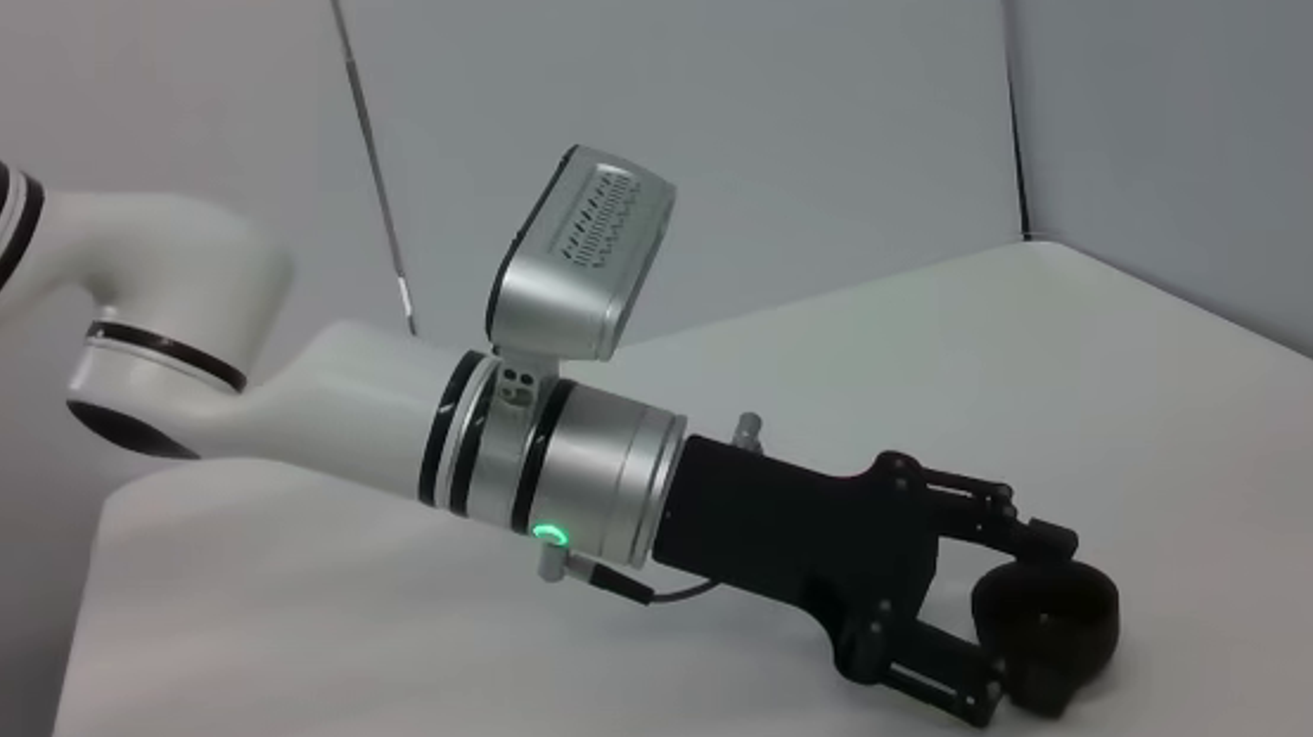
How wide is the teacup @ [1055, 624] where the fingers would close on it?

about 4.6 cm

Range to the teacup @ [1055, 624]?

about 49.4 cm

